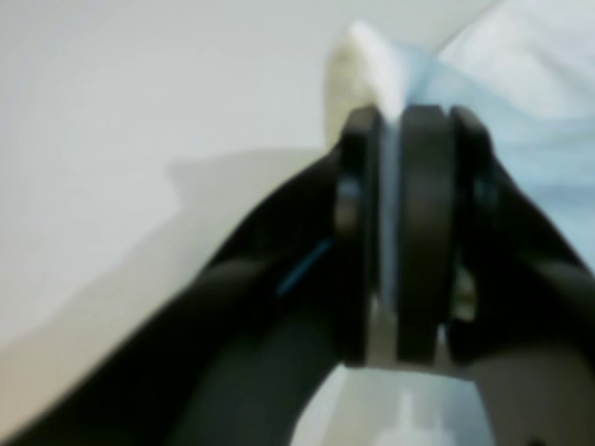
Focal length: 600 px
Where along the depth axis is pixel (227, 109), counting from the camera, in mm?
I'd say 208 millimetres.
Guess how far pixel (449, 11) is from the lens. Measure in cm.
About 21.9 centimetres from the camera.
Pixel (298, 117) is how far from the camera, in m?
Depth: 0.208 metres.
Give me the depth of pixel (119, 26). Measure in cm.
Around 21.1 centimetres.
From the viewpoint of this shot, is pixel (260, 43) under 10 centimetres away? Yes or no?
No
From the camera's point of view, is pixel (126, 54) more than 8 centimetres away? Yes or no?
Yes
